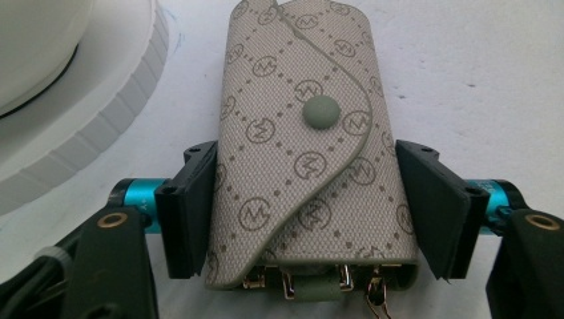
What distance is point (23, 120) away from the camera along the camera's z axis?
103mm

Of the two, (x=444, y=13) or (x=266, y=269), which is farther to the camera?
(x=444, y=13)

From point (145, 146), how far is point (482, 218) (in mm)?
112

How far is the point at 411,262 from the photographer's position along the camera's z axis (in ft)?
0.228

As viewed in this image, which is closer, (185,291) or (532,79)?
(185,291)

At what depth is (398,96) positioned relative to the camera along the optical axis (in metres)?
0.127

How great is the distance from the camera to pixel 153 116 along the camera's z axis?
0.398 feet

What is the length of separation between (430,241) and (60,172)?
0.124m

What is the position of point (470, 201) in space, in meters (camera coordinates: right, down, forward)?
(0.040, 0.009, 0.061)

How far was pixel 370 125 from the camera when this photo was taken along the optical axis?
0.270ft

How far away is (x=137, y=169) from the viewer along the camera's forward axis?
0.359 ft

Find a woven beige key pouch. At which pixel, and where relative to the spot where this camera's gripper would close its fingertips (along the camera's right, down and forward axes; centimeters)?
(309, 153), offset (-0.3, -0.9, -4.0)

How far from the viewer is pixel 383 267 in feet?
0.249

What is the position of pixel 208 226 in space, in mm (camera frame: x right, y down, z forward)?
(-20, 18, 76)

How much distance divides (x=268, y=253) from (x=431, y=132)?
88mm

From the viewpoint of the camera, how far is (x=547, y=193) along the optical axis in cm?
10.5

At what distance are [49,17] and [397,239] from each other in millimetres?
114

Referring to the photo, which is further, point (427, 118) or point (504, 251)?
point (427, 118)
